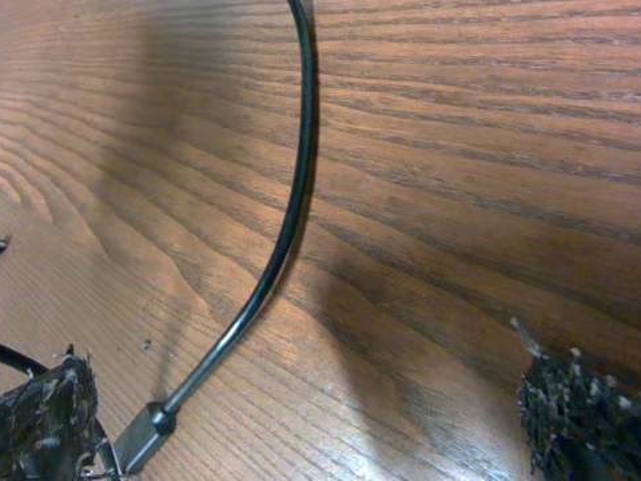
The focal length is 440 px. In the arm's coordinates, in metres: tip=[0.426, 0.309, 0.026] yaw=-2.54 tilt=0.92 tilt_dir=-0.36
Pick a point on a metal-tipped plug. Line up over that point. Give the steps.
Metal-tipped plug: pixel (148, 432)
Going straight down, the gripper lands at: (375, 391)
Error right in the image ~ -0.094 m
Error up in the image ~ -0.019 m
Image right, in the arm's axes = (cos(yaw), sin(yaw)) = (cos(-2.54), sin(-2.54)) = (-0.824, -0.566)
Image up, in the arm's axes = (-sin(yaw), cos(yaw)) = (0.566, -0.824)
Move = error right * image right + error up * image up = -0.094 * (-0.824, -0.566) + (-0.019) * (0.566, -0.824) = (0.067, 0.069) m
New position = tip + move = (0.426, 0.309) + (0.067, 0.069) = (0.493, 0.378) m
Length of the move = sqrt(0.067**2 + 0.069**2) = 0.096 m
Lined up before moving (within 0.02 m)? 0.096 >= 0.02, so no
